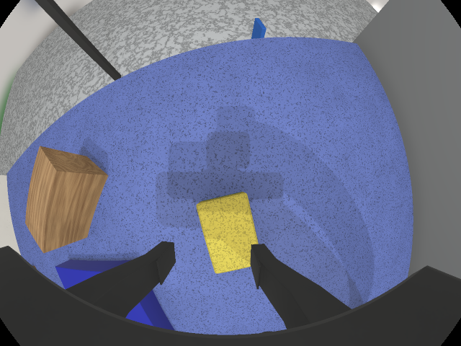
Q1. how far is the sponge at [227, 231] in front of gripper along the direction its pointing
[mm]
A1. Something like 70 millimetres.

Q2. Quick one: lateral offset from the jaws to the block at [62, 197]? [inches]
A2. Best guess: 7.1 inches to the left.

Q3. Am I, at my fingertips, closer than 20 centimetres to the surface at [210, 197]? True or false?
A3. True

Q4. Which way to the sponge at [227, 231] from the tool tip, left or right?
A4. Looks like right.

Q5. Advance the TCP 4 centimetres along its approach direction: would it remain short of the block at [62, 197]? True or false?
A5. False

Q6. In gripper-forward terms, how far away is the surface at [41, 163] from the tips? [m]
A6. I'd say 0.006 metres.

